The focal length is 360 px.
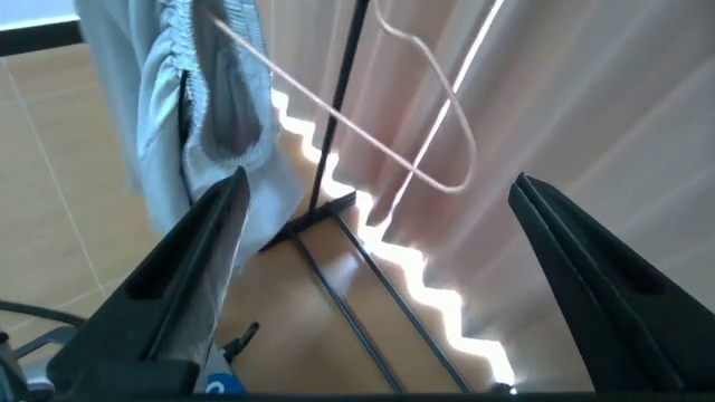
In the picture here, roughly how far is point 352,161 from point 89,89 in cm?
100.3

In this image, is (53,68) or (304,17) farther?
(53,68)

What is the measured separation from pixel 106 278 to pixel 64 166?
0.426 meters

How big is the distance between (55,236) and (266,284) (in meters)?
0.615

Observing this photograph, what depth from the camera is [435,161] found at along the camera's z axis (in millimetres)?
855

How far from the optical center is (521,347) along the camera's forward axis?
36.64 inches

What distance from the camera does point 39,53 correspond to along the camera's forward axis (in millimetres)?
1342

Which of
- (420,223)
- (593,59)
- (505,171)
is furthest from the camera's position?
(420,223)

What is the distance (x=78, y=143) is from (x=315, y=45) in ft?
2.809

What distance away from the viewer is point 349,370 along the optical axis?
0.966 m

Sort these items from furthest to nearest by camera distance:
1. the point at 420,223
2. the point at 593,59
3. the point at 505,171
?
the point at 420,223 > the point at 505,171 > the point at 593,59

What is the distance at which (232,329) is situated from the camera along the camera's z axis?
3.188ft

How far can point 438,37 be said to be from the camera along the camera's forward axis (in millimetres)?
665

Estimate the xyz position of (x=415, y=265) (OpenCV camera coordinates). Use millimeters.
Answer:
(184, 192, 1140)

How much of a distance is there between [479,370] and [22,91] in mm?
1751

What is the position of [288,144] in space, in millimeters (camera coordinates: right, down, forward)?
(-237, -209, 1284)

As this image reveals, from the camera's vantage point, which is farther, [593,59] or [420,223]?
[420,223]

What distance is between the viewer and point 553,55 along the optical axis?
52.7 cm

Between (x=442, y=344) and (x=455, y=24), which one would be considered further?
(x=442, y=344)

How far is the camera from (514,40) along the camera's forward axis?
0.561 meters

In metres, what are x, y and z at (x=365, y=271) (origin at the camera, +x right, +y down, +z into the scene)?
(0.030, 0.211, 1.126)

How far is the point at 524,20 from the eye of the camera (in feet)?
1.747

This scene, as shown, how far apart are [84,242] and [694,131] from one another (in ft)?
4.412
